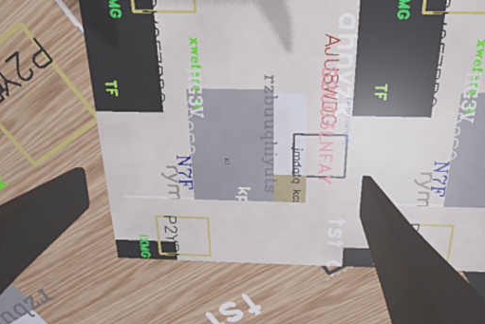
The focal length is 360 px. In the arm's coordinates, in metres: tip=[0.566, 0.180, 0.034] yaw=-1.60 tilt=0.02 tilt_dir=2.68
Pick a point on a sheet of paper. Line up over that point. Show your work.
Sheet of paper: at (314, 107)
Going straight down, the gripper lands at: (257, 111)
Gap right in the image ~ 0.039 m
Gap up in the image ~ 0.003 m
Image right, in the arm's axes = (cos(yaw), sin(yaw)) = (cos(-1.60), sin(-1.60)) = (-0.029, -1.000)
Image up, in the arm's axes = (-sin(yaw), cos(yaw)) = (1.000, -0.029)
Move = gap right * image right + gap up * image up = 0.039 * (-0.029, -1.000) + 0.003 * (1.000, -0.029) = (0.002, -0.039) m
Goal = tip + move = (0.566, 0.180) + (0.002, -0.039) = (0.568, 0.141) m
Length of the move = sqrt(0.002**2 + (-0.039)**2) = 0.039 m
Lined up already (within 0.02 m)? 0.039 >= 0.02, so no
